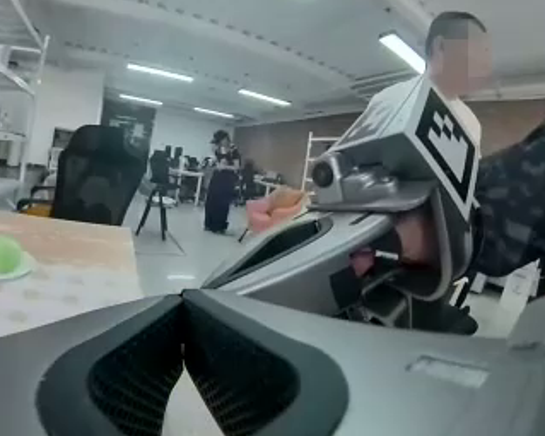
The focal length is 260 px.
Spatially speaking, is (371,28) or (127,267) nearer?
(127,267)

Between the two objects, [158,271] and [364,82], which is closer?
[158,271]

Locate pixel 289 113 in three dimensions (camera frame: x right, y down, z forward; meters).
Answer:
(0.482, -2.311, 5.724)

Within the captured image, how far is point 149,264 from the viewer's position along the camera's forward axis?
2.357m

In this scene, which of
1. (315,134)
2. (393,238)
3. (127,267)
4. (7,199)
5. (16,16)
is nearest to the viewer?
(393,238)

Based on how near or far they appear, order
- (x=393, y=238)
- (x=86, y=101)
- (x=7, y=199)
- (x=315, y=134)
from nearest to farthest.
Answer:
(x=393, y=238) < (x=7, y=199) < (x=86, y=101) < (x=315, y=134)

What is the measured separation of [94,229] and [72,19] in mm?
3793

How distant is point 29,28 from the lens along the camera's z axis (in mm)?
918

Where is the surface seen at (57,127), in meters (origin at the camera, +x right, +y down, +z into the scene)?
(-4.384, -1.776, 3.824)

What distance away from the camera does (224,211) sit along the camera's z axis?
3.881 meters

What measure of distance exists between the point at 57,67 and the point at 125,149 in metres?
5.054

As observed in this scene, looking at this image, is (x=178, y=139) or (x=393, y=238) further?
(x=178, y=139)

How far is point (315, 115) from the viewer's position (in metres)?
5.796

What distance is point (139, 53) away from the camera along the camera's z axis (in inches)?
138.12

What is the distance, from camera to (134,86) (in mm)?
4234

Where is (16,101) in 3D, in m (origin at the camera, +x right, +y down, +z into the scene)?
(-4.400, -1.928, 2.674)

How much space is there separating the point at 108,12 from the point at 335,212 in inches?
137.45

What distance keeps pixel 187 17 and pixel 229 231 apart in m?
3.184

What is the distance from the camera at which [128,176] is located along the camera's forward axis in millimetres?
1072

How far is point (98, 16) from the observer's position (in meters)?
2.188

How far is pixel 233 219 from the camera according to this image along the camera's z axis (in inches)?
189.98

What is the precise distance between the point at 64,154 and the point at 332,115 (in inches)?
222.35

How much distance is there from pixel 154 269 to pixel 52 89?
4666 mm
